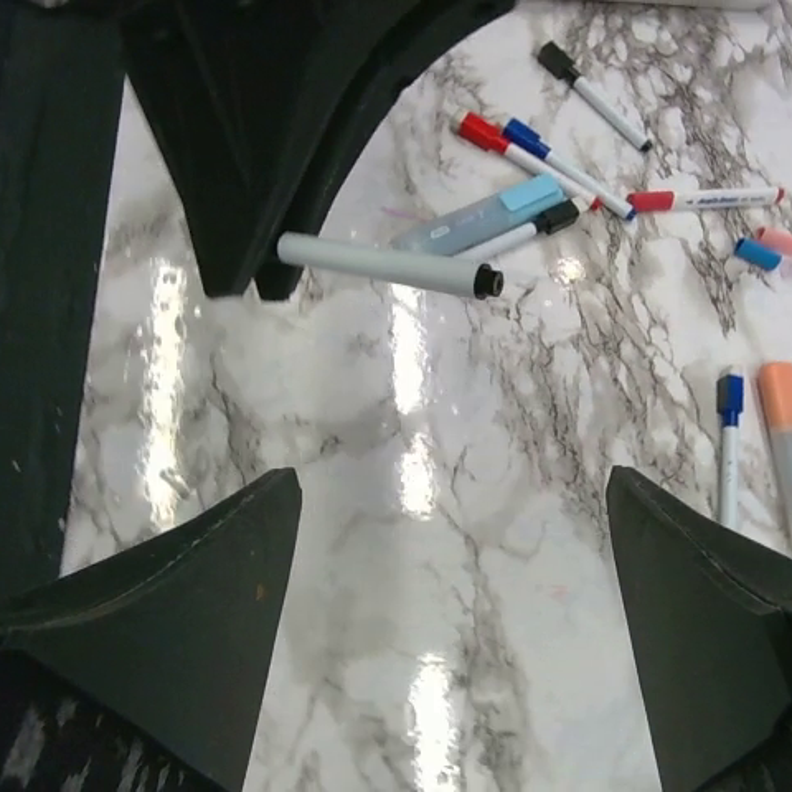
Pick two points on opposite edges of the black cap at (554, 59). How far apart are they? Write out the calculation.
Real span: about 3.2 cm
Opposite edges: (541, 48), (576, 78)
Span in the image = sqrt((576 - 541)^2 + (78 - 48)^2) = 46 px
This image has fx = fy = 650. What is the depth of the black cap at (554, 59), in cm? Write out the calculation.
Depth = focal length * real span / span in the image = 650 * 3.2 / 46 = 45.2 cm
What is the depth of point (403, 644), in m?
0.323
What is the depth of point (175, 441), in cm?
32.9
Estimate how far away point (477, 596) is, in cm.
33.8
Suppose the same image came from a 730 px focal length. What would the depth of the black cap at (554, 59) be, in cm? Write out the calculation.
Depth = focal length * real span / span in the image = 730 * 3.2 / 46 = 50.8 cm
